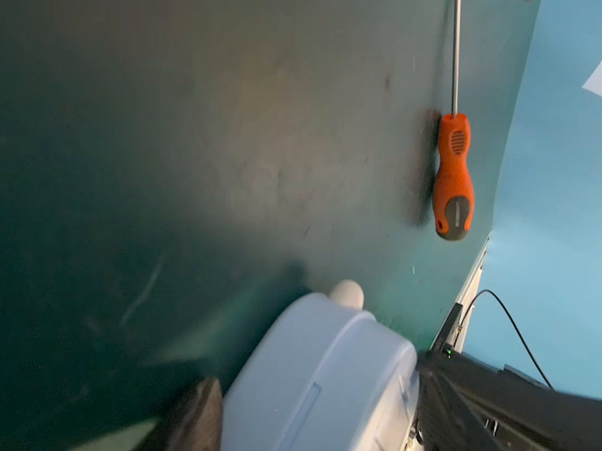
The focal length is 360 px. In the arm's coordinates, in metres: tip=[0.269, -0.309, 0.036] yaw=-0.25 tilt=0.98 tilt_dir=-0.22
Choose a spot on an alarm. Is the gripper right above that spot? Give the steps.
Alarm: pixel (315, 397)
Where the gripper would land: (323, 379)
Offset right in the image ≈ -0.005 m
Offset up in the image ≈ 0.000 m
Image right, in the arm's axes = (cos(yaw), sin(yaw)) = (cos(-0.25), sin(-0.25)) = (0.969, -0.247)
Image up, in the arm's axes = (-sin(yaw), cos(yaw)) = (0.247, 0.969)
Move = offset right × image right + offset up × image up = -0.005 × (0.969, -0.247) + 0.000 × (0.247, 0.969) = (-0.005, 0.001) m
New position = tip + move = (0.269, -0.309) + (-0.005, 0.001) = (0.264, -0.308) m
Length of the move = √((-0.005)² + 0.001²) = 0.005 m
Lined up (within 0.02 m)? 0.005 < 0.02, so yes
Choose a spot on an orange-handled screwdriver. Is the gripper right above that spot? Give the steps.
Orange-handled screwdriver: pixel (452, 173)
Where the gripper would land: (323, 379)
Offset right in the image ≈ 0.154 m
Offset up in the image ≈ -0.008 m (measured in the arm's xy plane; from this camera angle, the point appears above the landing spot)
Image right, in the arm's axes = (cos(yaw), sin(yaw)) = (cos(-0.25), sin(-0.25)) = (0.969, -0.247)
Image up, in the arm's axes = (-sin(yaw), cos(yaw)) = (0.247, 0.969)
Move = offset right × image right + offset up × image up = 0.154 × (0.969, -0.247) + (-0.008) × (0.247, 0.969) = (0.147, -0.046) m
New position = tip + move = (0.269, -0.309) + (0.147, -0.046) = (0.416, -0.355) m
Length of the move = √(0.147² + (-0.046)²) = 0.154 m
Lined up (within 0.02 m)? 0.154 ≥ 0.02, so no
